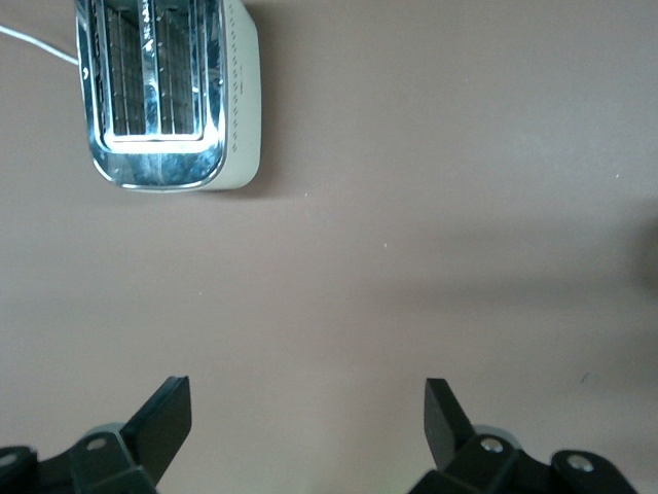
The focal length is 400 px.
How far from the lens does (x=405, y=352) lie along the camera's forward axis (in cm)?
62.1

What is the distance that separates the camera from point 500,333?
60.8cm

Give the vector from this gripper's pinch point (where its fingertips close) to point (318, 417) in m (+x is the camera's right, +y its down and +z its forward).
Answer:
(-0.012, 0.207, 0.481)

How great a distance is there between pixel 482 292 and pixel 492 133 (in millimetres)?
233

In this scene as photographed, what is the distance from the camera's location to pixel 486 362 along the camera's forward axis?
616 millimetres

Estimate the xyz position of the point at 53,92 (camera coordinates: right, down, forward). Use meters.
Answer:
(-0.413, -0.236, 0.586)

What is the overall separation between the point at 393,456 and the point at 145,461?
0.615m

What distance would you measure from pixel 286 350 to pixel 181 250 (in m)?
0.226

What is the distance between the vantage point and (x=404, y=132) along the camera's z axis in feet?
1.867

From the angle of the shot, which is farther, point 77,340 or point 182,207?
point 77,340

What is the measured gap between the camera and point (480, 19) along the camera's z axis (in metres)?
0.541

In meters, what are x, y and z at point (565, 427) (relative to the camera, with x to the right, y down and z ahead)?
(0.370, 0.279, 0.625)

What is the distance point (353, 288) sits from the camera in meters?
0.609

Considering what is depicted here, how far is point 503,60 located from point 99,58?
502 mm

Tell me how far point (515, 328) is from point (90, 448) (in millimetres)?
612

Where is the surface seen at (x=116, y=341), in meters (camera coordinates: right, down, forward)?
(-0.351, 0.146, 0.644)

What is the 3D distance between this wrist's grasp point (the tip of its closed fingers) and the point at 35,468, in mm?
91

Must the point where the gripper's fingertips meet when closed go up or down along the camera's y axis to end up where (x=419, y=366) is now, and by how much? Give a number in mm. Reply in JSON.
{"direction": "down", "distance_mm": 118}

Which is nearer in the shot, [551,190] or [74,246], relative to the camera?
[551,190]

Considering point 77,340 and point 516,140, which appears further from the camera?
point 77,340

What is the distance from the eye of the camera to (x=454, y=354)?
2.024ft

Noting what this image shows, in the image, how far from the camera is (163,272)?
622 mm

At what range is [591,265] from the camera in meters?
0.585

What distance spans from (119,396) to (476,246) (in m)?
0.624

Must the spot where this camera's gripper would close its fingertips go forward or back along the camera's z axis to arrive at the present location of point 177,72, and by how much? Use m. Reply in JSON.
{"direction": "forward", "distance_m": 0.272}
